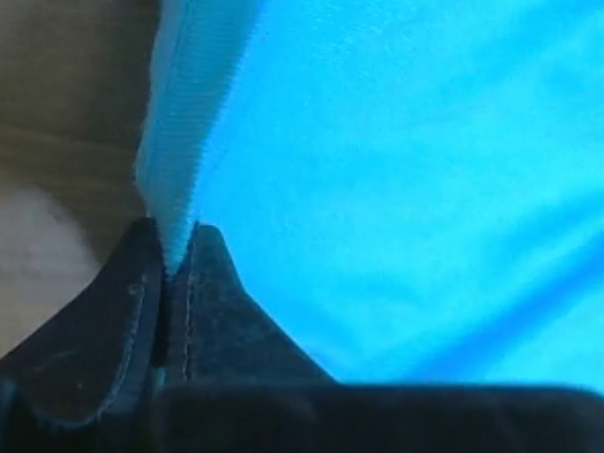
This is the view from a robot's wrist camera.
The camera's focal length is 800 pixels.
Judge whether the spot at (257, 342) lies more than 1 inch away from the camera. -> yes
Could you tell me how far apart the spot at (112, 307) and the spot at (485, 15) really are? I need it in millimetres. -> 156
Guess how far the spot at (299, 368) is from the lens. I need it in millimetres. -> 82
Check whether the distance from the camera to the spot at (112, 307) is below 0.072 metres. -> no
